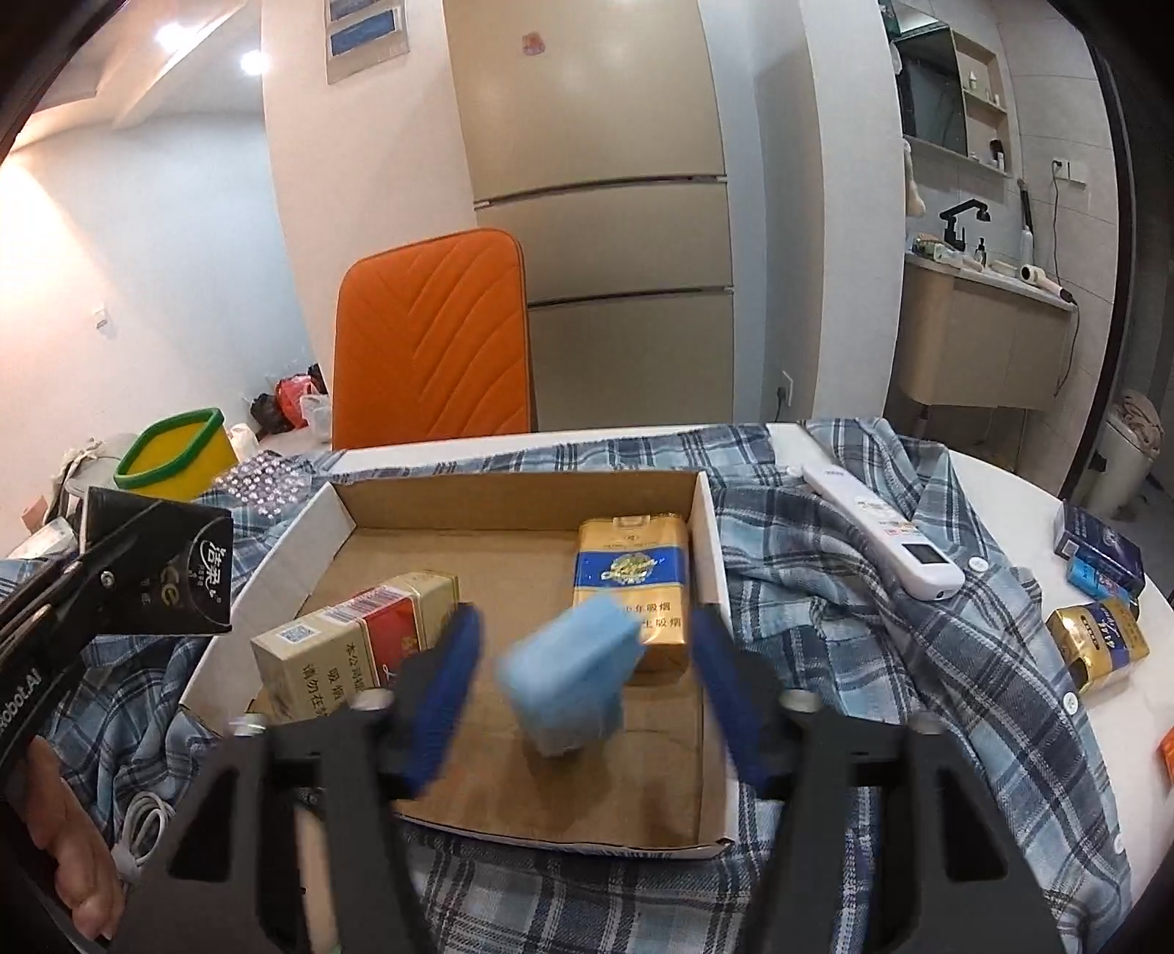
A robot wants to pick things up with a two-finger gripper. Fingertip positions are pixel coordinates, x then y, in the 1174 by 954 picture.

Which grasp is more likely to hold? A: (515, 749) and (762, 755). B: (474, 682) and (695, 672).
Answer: B

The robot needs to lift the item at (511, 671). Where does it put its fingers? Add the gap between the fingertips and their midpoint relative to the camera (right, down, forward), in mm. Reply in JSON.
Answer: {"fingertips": [[492, 765], [654, 618]], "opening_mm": 82, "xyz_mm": [-2, 68, 148]}

